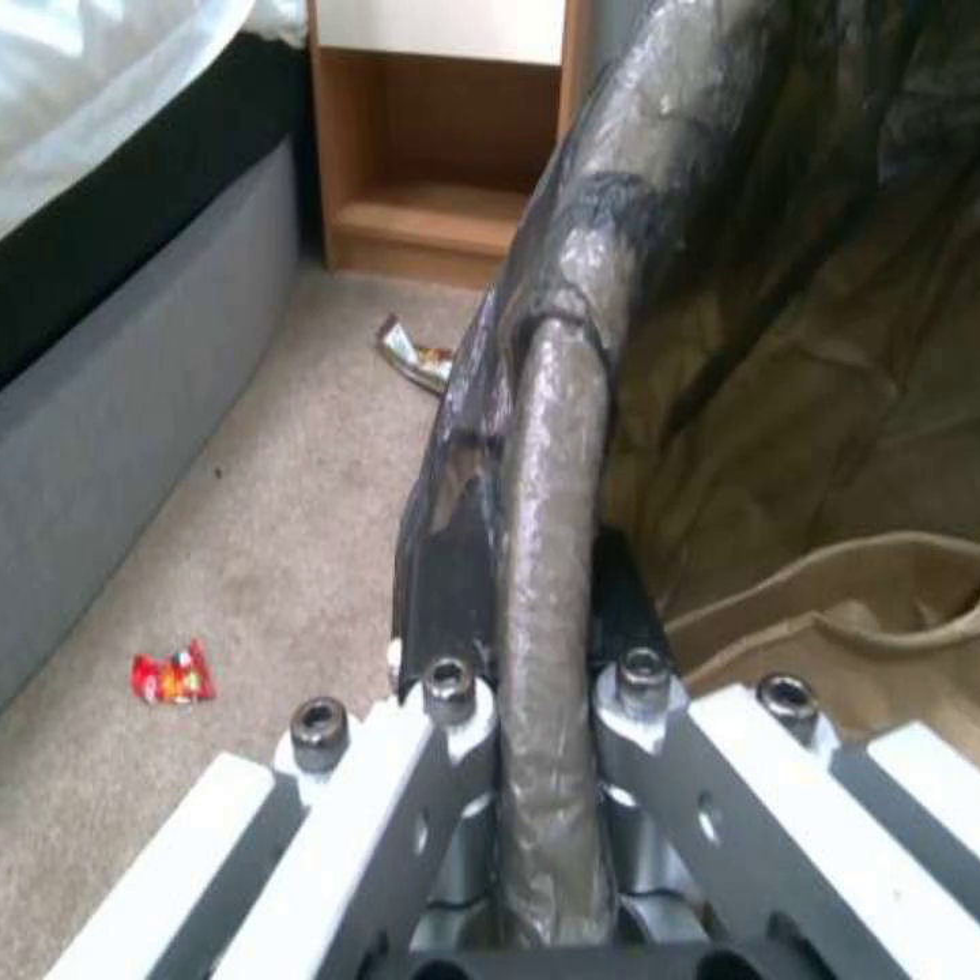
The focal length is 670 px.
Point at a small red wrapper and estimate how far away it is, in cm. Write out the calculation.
Pixel: (172, 674)
Edge pixels: (131, 688), (209, 668)
Size in the image = sqrt((209 - 131)^2 + (688 - 668)^2) = 81 px
Actual size ≈ 7.3 cm
Depth = focal length * actual size / size in the image = 670 * 7.3 / 81 = 60.4 cm
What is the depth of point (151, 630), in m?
0.667
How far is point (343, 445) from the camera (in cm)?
86.3
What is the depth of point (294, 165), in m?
1.029
